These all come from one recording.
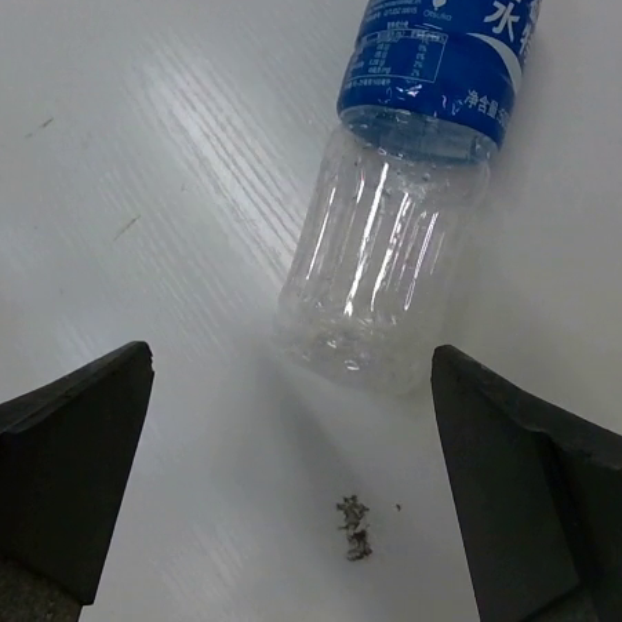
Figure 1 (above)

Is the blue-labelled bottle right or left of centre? right
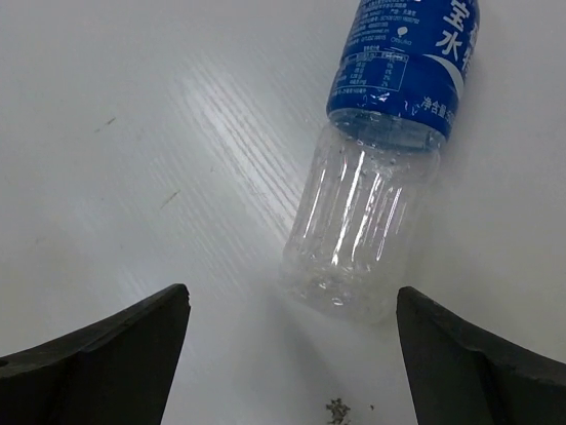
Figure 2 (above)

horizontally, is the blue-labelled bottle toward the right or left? right
